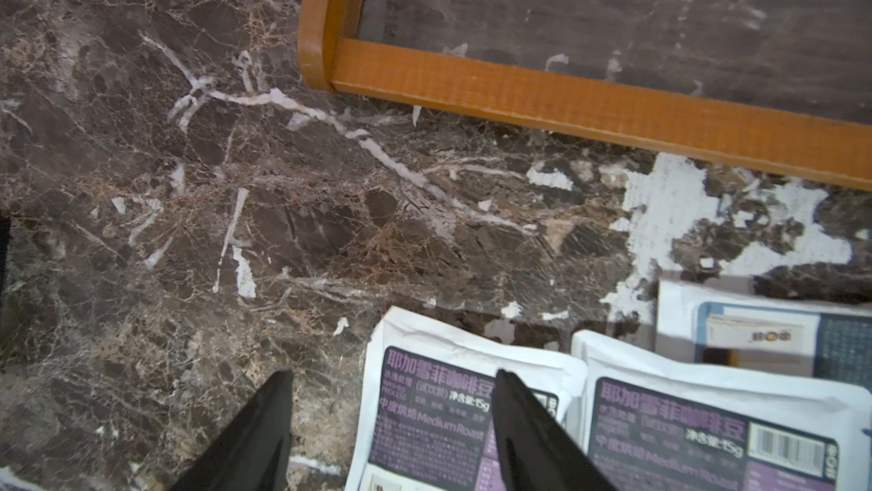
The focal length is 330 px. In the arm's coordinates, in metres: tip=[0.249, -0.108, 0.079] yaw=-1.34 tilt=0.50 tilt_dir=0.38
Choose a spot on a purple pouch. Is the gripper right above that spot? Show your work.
Purple pouch: at (441, 420)
Going straight down, the gripper lands at: (402, 319)
Error right in the image ≈ 0.018 m
Error up in the image ≈ -0.044 m
Image right, in the arm's axes = (cos(yaw), sin(yaw)) = (cos(-1.34), sin(-1.34)) = (0.229, -0.973)
Image up, in the arm's axes = (-sin(yaw), cos(yaw)) = (0.973, 0.229)
Move = error right × image right + error up × image up = 0.018 × (0.229, -0.973) + (-0.044) × (0.973, 0.229) = (-0.039, -0.028) m
Goal = tip + move = (0.249, -0.108) + (-0.039, -0.028) = (0.210, -0.136) m
Length of the move = √((-0.039)² + (-0.028)²) = 0.048 m
Lined up (within 0.02 m)? 0.048 ≥ 0.02, so no
